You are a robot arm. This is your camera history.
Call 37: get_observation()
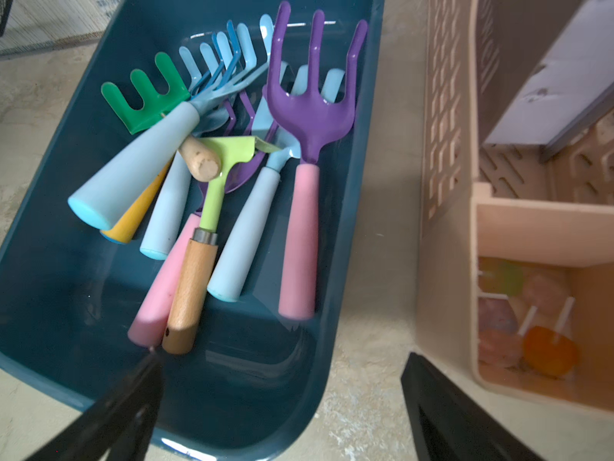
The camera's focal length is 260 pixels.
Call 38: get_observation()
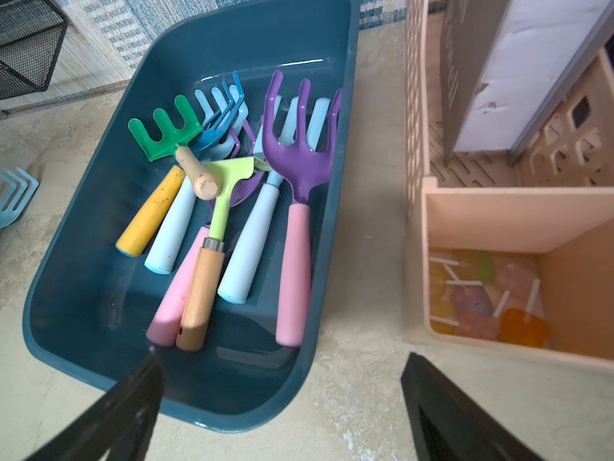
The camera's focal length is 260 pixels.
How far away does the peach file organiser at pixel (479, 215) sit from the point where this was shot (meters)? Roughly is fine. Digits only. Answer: 0.15
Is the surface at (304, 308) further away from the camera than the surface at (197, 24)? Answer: No.
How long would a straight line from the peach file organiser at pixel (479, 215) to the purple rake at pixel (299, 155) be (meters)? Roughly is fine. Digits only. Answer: 0.15
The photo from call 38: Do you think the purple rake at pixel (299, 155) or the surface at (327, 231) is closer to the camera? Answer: surface at (327, 231)
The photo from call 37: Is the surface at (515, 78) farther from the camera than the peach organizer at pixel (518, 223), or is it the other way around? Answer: surface at (515, 78)
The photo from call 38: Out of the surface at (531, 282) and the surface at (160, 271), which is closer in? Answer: surface at (531, 282)
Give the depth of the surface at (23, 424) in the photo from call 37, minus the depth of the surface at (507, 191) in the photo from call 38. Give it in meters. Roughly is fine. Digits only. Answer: 0.09
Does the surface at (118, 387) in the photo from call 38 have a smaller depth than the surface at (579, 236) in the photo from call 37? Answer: Yes.
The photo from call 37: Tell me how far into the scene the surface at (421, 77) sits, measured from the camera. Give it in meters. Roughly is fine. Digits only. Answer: 0.25
